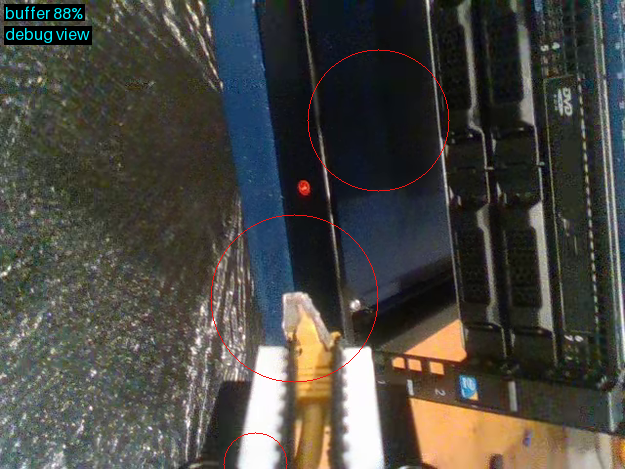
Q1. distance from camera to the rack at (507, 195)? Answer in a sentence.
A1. It's 32.0 centimetres away.

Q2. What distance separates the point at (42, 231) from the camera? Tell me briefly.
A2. Somewhere near 26.4 centimetres.

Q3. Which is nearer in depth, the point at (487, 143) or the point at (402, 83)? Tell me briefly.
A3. Closer: the point at (487, 143)

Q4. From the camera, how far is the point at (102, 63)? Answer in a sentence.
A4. It's roughly 28.7 centimetres from the lens.

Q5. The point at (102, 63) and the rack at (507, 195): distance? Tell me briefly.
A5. Estimated: 21.6 centimetres.

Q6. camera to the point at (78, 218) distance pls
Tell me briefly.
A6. 27.6 centimetres, roughly.

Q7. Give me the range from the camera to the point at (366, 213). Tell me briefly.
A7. Close to 48.5 centimetres.

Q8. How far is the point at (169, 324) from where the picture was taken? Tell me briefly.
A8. Maybe 30.9 centimetres.

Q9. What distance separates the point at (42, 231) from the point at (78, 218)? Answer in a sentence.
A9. They're about 1.8 centimetres apart.

